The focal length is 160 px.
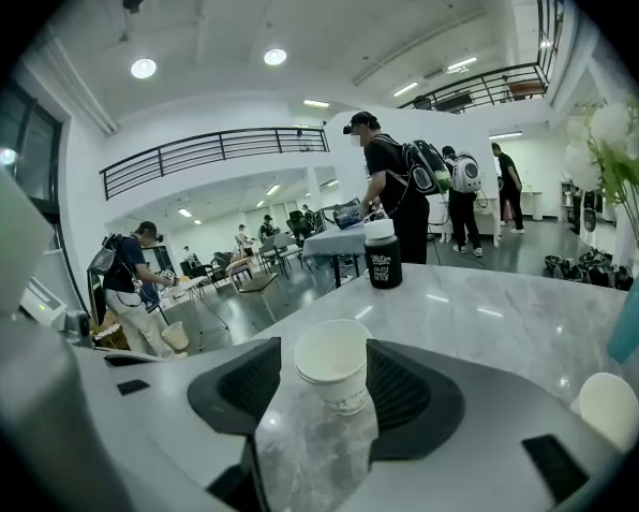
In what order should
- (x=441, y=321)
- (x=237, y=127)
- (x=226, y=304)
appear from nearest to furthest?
(x=441, y=321) → (x=226, y=304) → (x=237, y=127)

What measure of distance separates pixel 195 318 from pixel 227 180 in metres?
3.00

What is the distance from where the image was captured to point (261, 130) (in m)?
3.52

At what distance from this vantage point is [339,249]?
1252 mm

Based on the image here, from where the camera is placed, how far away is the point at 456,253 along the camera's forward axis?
196.7cm

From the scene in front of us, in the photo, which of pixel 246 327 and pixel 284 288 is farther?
pixel 284 288

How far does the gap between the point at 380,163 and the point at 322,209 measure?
9.899ft

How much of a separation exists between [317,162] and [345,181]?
39.49 inches

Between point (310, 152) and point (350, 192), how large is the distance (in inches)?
63.95

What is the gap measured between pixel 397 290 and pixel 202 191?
453.7 cm

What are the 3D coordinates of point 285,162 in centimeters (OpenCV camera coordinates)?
(-88.1, -244.9, 389.1)

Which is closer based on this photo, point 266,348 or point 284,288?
point 266,348

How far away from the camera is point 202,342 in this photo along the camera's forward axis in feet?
4.83

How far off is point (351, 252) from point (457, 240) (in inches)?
78.79

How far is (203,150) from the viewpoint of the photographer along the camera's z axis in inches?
115.23

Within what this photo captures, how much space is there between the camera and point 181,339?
136.5 centimetres

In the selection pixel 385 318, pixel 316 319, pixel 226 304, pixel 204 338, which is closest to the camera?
pixel 385 318

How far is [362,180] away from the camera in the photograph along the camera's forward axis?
12.416 ft

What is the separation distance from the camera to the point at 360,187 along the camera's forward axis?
3898mm

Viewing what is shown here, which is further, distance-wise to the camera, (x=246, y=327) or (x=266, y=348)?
(x=246, y=327)

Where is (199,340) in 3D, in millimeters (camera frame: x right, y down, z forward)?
(-1425, 995, 1528)

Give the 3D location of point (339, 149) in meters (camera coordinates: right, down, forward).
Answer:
(0.550, -2.973, 4.079)

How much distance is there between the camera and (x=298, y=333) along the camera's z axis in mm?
295
